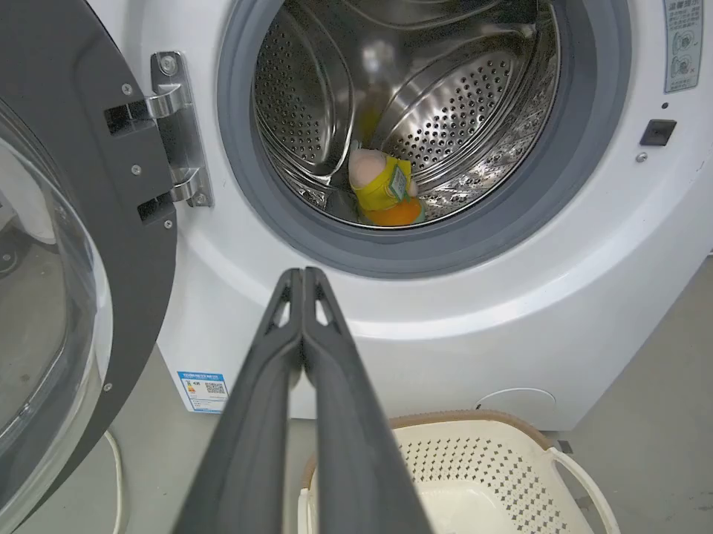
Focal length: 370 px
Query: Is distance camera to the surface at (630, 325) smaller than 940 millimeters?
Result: yes
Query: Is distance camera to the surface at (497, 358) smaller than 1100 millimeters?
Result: yes
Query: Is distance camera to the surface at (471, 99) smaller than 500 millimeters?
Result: no
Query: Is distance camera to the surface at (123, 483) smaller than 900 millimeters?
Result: yes
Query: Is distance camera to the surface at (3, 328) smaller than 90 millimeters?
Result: no
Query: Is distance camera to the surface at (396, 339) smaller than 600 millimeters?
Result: yes
